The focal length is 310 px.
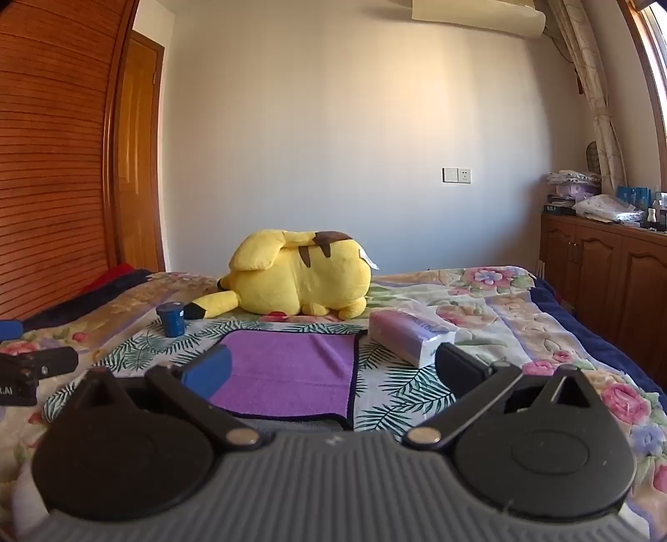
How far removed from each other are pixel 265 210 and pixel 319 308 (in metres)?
1.176

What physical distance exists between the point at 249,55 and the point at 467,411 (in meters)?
2.148

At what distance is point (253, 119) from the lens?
1665 millimetres

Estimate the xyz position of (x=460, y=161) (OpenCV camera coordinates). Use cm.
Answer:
(71.3, -64.6, 158.9)

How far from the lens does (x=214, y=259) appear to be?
1920 mm

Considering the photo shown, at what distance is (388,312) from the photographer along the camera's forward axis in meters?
0.584

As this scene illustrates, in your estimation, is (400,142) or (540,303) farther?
(400,142)

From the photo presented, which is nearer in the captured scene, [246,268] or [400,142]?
[246,268]

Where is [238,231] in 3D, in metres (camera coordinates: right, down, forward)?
(-0.605, -0.266, 1.851)

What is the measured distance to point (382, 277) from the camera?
104.4 cm

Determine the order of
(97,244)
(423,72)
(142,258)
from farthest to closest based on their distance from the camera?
1. (142,258)
2. (423,72)
3. (97,244)

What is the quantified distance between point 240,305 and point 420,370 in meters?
0.497

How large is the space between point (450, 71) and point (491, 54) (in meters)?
0.343

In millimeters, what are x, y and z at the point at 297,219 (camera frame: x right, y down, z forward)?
(-223, -324, 1790)

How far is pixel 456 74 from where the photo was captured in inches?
57.19

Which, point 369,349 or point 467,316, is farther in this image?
point 467,316

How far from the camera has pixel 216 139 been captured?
1716mm

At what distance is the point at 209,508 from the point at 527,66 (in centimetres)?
226.1

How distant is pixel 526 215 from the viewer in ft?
5.226

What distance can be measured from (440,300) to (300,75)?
1544 mm

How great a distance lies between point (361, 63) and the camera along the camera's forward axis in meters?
1.512

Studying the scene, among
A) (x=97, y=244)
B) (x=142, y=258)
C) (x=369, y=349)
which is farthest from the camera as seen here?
(x=142, y=258)

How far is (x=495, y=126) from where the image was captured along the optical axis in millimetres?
1501
